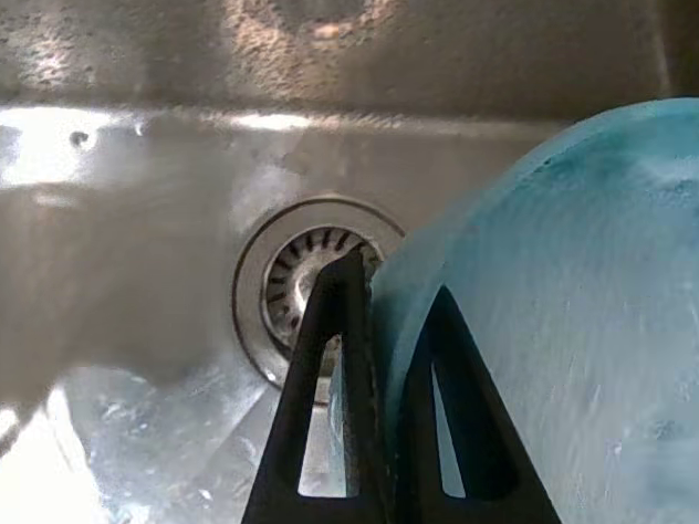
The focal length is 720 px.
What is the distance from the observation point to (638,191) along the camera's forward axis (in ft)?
0.555

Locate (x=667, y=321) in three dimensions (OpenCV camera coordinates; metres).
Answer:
(0.076, 0.014, 0.178)

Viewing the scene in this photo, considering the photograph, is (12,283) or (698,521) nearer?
(698,521)

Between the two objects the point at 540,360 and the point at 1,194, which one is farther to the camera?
the point at 1,194

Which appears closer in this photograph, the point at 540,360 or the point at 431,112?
the point at 540,360

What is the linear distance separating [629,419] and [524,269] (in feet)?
0.156

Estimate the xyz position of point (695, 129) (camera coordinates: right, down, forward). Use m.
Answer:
(0.070, -0.027, 0.153)

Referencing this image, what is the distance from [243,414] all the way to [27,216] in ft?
0.512

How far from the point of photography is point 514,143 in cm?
45.0

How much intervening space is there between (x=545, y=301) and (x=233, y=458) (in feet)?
0.840

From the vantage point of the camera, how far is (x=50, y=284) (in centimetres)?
37.2

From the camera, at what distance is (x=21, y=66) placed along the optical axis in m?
0.346

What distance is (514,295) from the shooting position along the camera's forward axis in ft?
0.546

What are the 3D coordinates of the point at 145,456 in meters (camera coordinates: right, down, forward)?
(-0.108, 0.102, 0.370)

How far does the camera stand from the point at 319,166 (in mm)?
418

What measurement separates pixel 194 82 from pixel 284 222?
89 mm

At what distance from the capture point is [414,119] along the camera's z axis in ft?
1.422

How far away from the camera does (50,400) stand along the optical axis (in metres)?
0.362

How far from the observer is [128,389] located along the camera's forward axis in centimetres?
37.3

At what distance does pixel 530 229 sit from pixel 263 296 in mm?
252

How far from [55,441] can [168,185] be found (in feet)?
0.490
